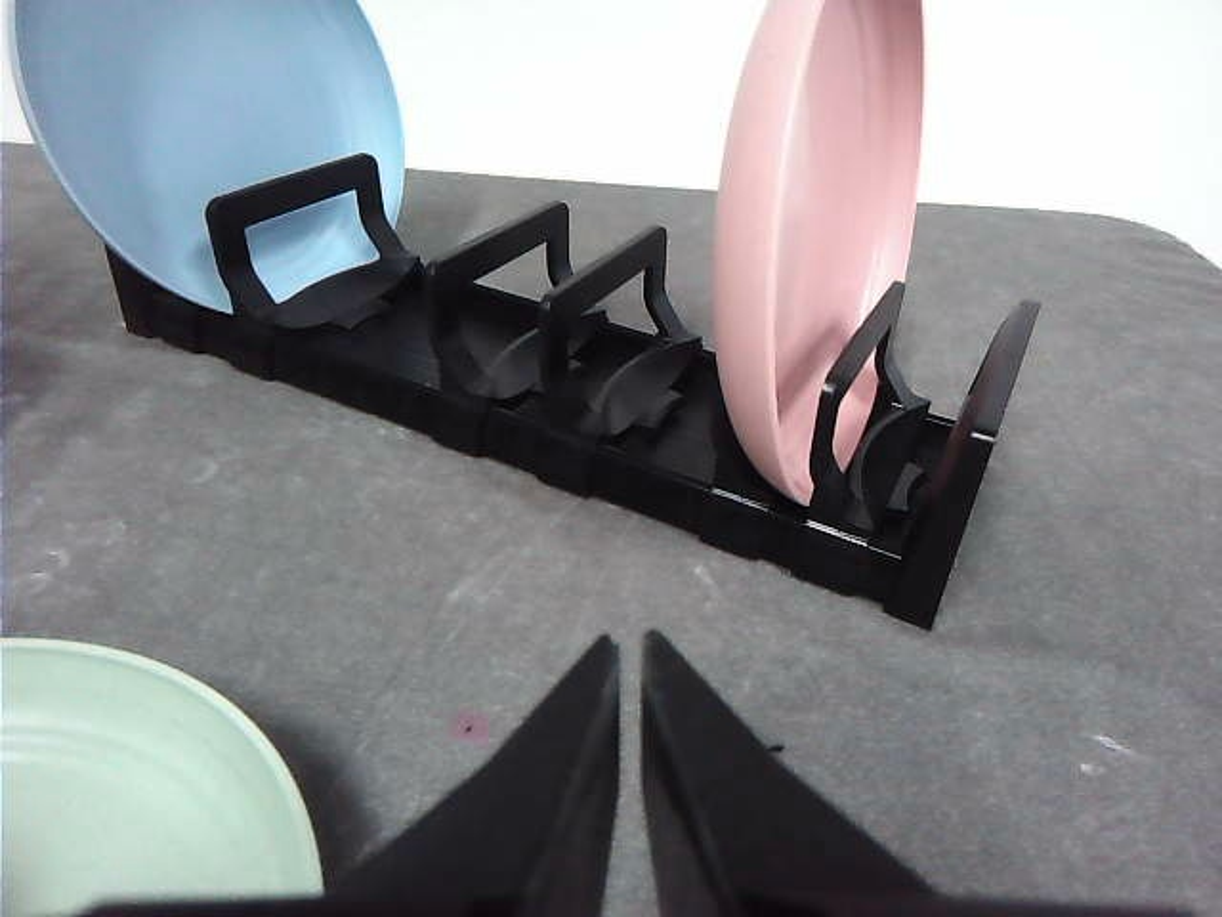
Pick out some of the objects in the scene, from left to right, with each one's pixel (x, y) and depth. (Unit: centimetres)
- light green plate: [126, 776], 22.0 cm
- blue plate: [144, 111], 38.9 cm
- black dish rack: [589, 381], 39.7 cm
- pink plate: [816, 216], 34.6 cm

